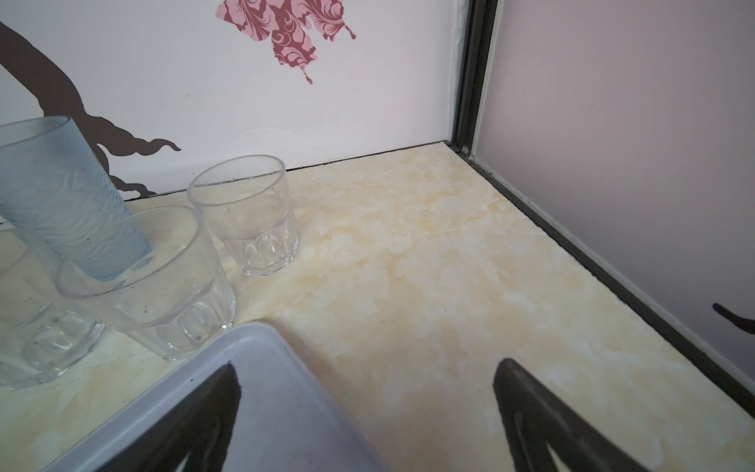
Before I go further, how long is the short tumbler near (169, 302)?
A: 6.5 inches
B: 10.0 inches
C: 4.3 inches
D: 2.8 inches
C: 4.3 inches
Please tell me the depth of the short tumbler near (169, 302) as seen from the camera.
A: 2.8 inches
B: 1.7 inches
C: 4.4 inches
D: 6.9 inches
D: 6.9 inches
